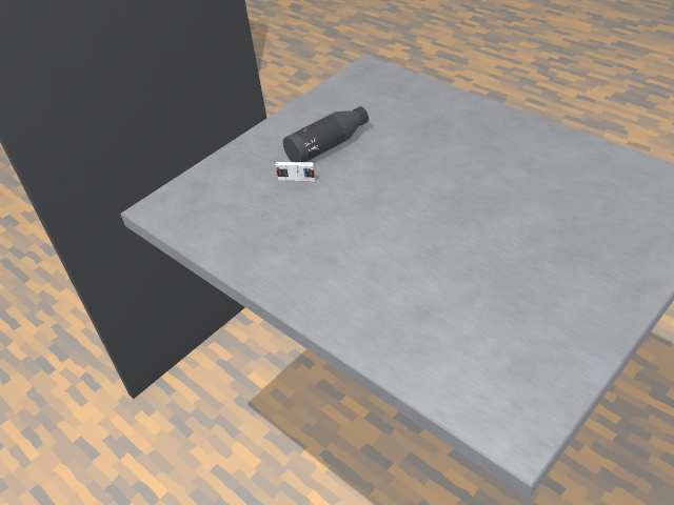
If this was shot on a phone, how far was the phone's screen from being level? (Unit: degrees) about 46°
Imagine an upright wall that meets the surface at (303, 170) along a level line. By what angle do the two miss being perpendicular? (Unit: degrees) about 89°
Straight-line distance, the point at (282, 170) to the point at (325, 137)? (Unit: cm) about 9.2 cm
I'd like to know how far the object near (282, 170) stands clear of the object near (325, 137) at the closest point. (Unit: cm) about 1.9 cm
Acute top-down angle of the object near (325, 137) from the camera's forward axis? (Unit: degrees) about 57°
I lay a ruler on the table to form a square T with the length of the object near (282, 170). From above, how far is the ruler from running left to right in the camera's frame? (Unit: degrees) about 75°
